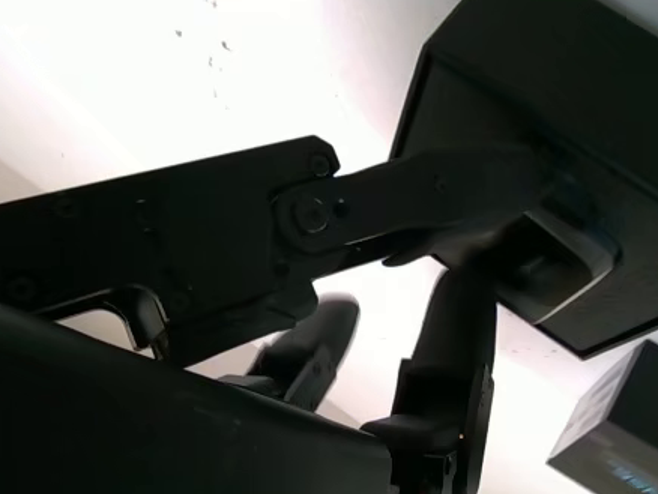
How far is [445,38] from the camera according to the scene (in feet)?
0.416

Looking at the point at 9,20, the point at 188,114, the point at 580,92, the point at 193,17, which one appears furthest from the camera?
the point at 9,20

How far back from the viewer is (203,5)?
9.63 inches

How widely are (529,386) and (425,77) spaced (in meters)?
0.239

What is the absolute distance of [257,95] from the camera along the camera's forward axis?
270 mm

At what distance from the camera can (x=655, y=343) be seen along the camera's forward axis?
22.0cm

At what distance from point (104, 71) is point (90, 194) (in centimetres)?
31.3

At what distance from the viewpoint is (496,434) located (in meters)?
0.419

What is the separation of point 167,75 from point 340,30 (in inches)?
5.51

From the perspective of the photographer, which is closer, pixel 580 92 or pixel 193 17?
pixel 580 92

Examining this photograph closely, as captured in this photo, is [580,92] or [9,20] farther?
[9,20]

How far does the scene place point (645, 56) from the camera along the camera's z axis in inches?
5.08

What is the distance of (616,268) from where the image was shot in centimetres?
14.2

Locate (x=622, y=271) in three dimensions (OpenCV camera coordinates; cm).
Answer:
(7.2, 0.6, 14.2)

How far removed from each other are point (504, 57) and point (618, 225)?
45 mm

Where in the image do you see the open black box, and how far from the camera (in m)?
[639,179], 0.118 m

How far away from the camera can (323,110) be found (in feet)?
0.809

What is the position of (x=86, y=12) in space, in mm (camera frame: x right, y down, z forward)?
(-124, -120, 315)
